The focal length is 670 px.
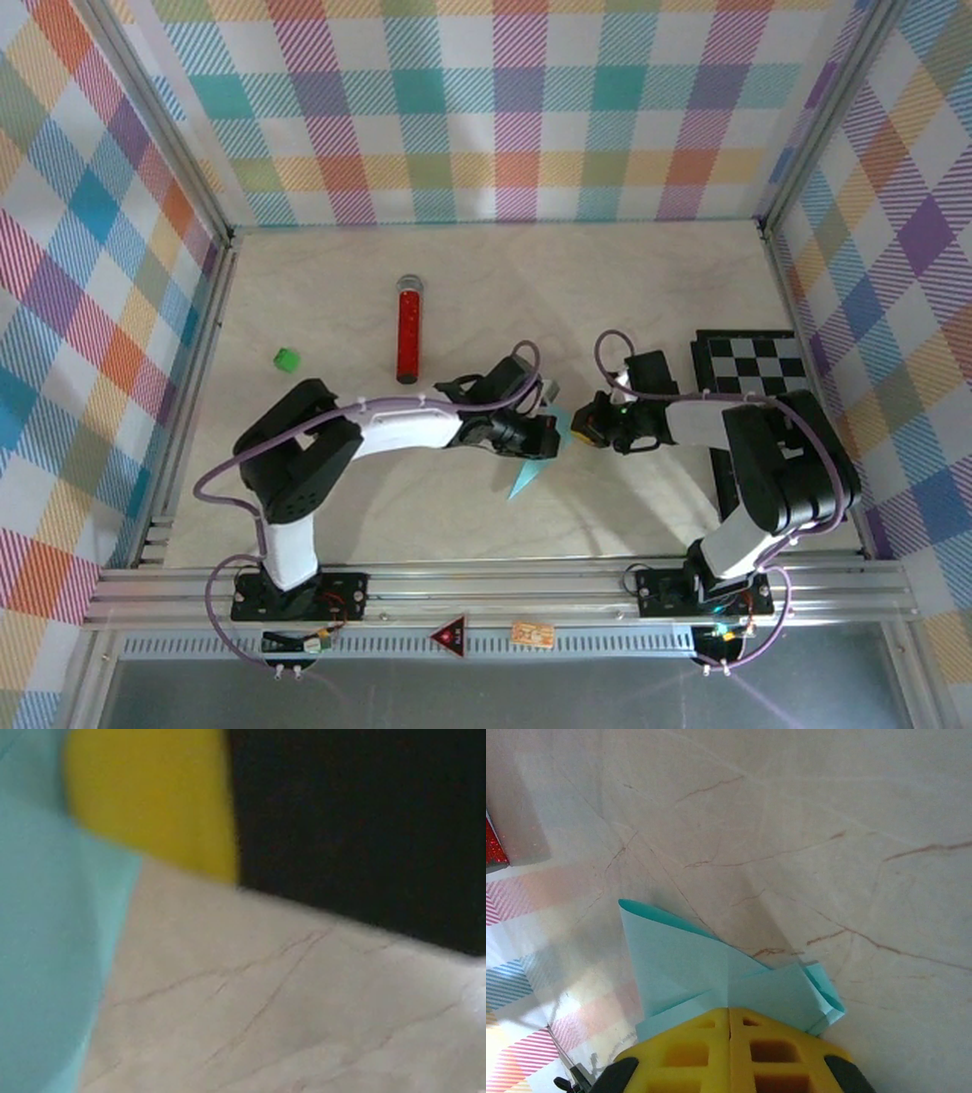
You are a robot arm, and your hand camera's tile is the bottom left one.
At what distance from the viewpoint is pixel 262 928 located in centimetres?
14.6

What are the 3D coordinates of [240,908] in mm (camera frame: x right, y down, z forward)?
(-1, -1, 141)

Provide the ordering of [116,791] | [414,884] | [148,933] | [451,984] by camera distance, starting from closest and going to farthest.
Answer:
1. [414,884]
2. [116,791]
3. [148,933]
4. [451,984]

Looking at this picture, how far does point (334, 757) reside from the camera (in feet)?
0.260

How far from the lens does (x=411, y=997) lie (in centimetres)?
18.5

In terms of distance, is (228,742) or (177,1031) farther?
(177,1031)

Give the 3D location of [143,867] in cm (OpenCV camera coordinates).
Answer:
(-1.9, -0.8, 12.4)

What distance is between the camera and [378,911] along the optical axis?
0.269 ft

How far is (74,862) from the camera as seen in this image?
11.5cm

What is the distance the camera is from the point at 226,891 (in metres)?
0.138

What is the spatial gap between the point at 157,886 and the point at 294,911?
3.8cm

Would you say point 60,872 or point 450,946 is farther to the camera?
point 60,872

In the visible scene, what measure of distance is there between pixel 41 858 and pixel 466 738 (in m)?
0.069

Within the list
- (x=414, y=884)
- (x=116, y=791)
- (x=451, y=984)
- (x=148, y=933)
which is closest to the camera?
(x=414, y=884)

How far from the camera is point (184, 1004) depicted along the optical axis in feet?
0.435

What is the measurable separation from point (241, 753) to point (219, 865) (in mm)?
14

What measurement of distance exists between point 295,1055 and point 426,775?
94 millimetres

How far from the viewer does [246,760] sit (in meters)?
0.083

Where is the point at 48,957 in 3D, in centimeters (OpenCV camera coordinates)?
(-3.4, 0.8, 11.2)

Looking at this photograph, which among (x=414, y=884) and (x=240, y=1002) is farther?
(x=240, y=1002)

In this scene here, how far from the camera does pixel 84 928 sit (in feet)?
0.383
